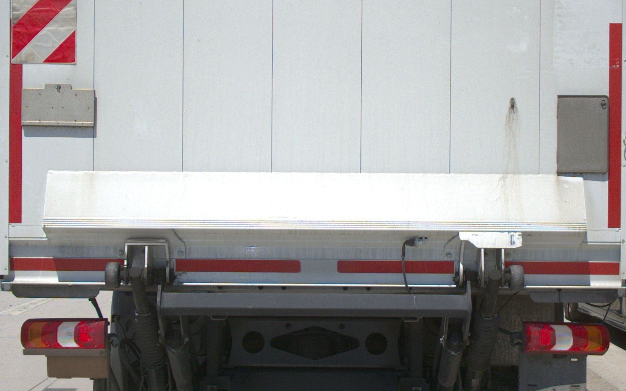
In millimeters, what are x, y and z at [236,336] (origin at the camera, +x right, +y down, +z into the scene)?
(-328, 595, 5059)

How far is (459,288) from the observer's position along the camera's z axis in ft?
15.5

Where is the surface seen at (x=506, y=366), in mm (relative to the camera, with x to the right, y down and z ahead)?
(953, 840, 5853)

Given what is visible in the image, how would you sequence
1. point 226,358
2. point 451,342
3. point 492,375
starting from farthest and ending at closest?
1. point 451,342
2. point 492,375
3. point 226,358

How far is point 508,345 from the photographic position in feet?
19.0

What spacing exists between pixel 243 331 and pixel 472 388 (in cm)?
101

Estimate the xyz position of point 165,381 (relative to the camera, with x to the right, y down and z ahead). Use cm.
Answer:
(-61, 77, 493)

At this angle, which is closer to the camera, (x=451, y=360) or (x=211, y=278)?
(x=211, y=278)

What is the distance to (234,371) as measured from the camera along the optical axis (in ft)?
17.1

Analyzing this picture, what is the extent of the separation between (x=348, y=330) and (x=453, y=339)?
1.81m

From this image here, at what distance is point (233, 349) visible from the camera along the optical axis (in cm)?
528

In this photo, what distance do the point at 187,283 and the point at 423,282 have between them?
93cm

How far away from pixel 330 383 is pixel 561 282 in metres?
1.21

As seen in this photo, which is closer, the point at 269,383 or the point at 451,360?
the point at 269,383

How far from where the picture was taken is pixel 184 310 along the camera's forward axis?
6972 millimetres

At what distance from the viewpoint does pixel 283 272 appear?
465 cm

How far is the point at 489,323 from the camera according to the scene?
230 inches

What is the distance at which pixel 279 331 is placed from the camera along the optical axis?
5.14m

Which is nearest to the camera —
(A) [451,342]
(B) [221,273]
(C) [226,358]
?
(B) [221,273]

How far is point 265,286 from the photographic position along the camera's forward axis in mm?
4692

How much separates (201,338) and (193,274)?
2339 mm

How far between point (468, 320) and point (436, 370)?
1.06 m

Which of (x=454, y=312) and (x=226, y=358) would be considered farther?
(x=454, y=312)
